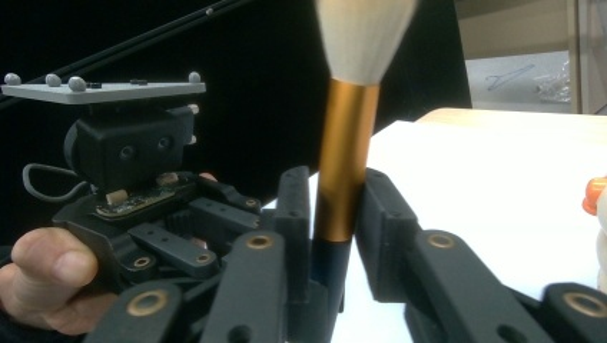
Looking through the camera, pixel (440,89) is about 1.3 m away.
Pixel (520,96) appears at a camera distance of 1.8 m.
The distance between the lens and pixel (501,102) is 1.9 m.
